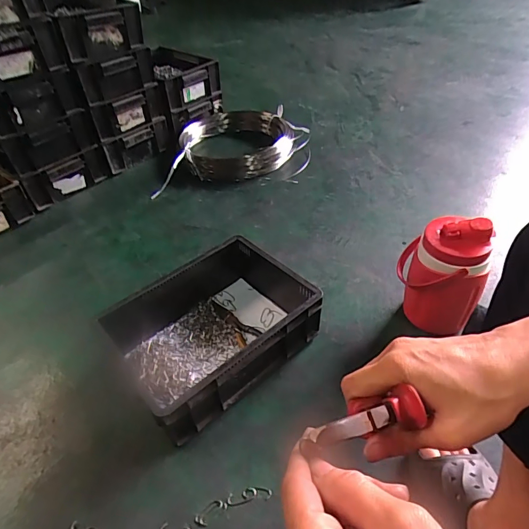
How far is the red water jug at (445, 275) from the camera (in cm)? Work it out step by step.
Edges: (445, 216), (445, 336)
True span ≈ 21.7 cm
Span in pixels = 336 - 216 = 120 px
Focal length ≈ 400 px
Distance from the camera = focal length × true span / span in pixels = 400 × 21.7 / 120 = 72.3 cm
